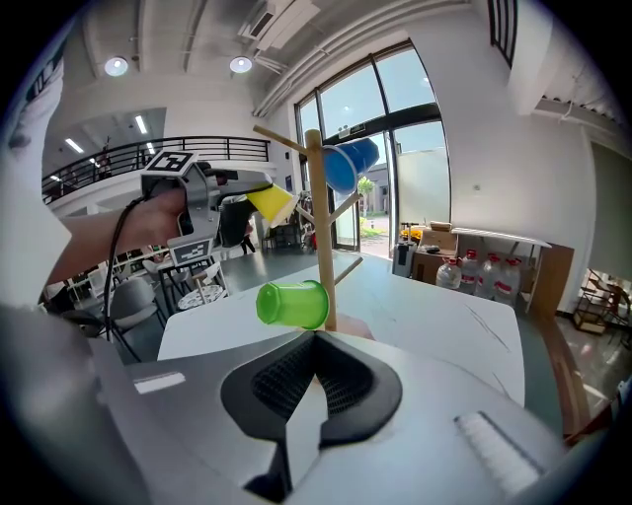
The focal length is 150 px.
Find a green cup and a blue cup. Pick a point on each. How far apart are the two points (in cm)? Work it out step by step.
Green cup: at (291, 304), depth ≈ 16.6 cm
Blue cup: at (349, 163), depth ≈ 16.4 cm
Gap in the image plane ≈ 18.3 cm
Depth gap = 16.6 − 16.4 = 0.2 cm
Straight-line distance = √(gap in the image plane² + depth gap²) = √(18.3² + 0.2²) = 18.3 cm
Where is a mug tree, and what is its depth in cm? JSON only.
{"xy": [319, 228], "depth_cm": 19.5}
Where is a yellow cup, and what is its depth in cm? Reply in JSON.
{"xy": [273, 202], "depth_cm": 22.6}
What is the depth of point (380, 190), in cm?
270.9
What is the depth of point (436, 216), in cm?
205.8
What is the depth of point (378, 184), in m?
2.693
